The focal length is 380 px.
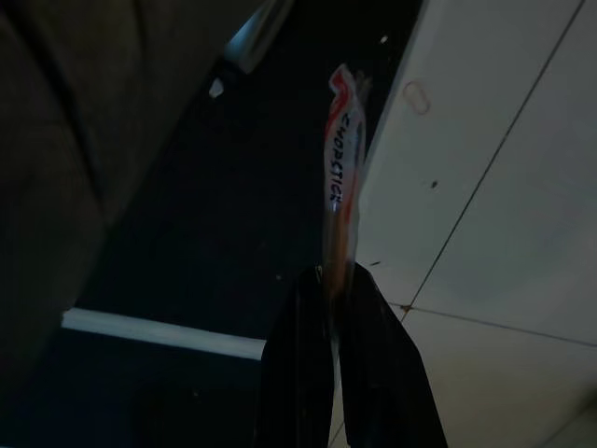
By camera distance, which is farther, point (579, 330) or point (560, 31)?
point (579, 330)

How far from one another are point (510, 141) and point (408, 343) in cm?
70.1

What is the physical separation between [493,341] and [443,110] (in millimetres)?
545

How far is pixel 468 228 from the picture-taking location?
72.8 cm

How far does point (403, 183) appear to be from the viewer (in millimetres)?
676

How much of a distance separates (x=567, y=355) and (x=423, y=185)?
23.36 inches

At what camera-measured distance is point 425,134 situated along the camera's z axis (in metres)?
0.644

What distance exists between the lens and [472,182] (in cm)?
68.7

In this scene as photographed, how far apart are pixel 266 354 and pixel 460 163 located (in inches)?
26.52

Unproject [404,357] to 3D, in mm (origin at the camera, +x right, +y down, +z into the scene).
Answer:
(21, 27, 73)

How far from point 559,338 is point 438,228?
434 mm

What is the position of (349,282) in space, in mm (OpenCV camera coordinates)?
(12, 15, 87)

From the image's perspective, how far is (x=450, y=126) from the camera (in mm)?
642

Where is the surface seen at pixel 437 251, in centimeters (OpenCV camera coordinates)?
(27.4, 6.4, 74.2)

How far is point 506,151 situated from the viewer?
67.0 centimetres

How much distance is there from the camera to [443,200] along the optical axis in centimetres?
69.7

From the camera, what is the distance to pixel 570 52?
0.612 meters

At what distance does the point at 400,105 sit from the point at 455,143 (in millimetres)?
124

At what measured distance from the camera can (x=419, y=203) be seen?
2.283 feet
